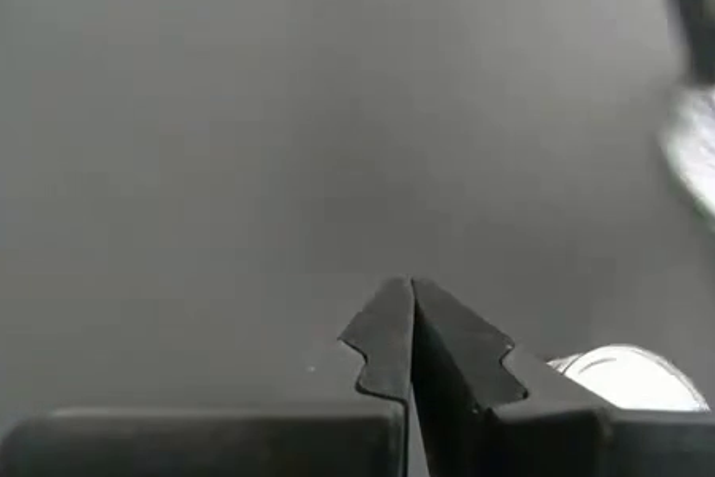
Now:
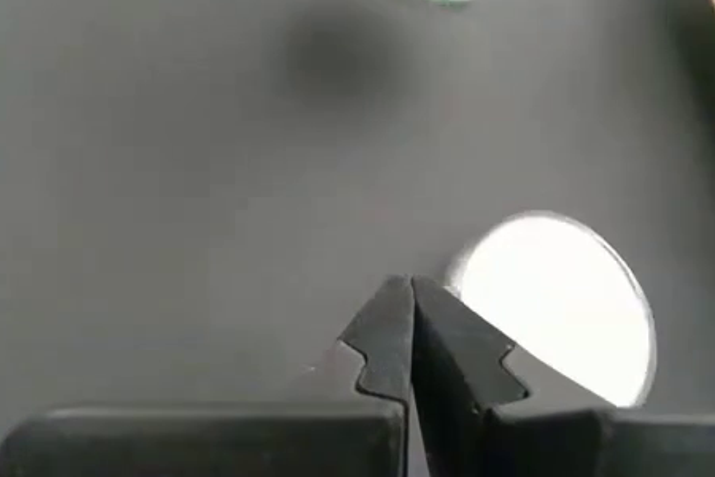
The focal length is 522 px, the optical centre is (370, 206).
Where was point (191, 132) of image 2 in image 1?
[296, 216]
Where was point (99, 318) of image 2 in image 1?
[193, 386]
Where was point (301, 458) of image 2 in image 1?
on the gripper
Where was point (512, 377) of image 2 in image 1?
on the gripper
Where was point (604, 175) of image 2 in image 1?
[683, 303]
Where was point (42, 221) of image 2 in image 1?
[155, 285]
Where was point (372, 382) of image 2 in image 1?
on the gripper
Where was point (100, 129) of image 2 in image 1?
[217, 204]
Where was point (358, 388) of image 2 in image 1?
on the gripper
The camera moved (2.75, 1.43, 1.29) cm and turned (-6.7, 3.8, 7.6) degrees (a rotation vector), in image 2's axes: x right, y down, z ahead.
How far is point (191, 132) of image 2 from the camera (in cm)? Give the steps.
Match in image 1: (296, 216)
Lens distortion: small
Corrected for the turn = (296, 216) rotated by (6.7, -3.8, -7.6) degrees = (258, 167)
Disparity in x = 258 - 191 = 67 px
Pixels from centre = 258 - 370 = -112 px
Depth = (focal length * move right - pixels from centre * move ahead) / disparity = (522 * 2.75 - (-112) * 1.29) / 67 = (1435.5 - (-144.48)) / 67 = 1579.98 / 67 = 23.6 cm
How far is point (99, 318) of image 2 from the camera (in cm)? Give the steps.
Match in image 1: (193, 386)
Lens distortion: small
Corrected for the turn = (193, 386) rotated by (6.7, -3.8, -7.6) degrees = (182, 347)
Disparity in x = 182 - 99 = 83 px
Pixels from centre = 182 - 370 = -188 px
Depth = (focal length * move right - pixels from centre * move ahead) / disparity = (522 * 2.75 - (-188) * 1.29) / 83 = (1435.5 - (-242.52)) / 83 = 1678.02 / 83 = 20.2 cm
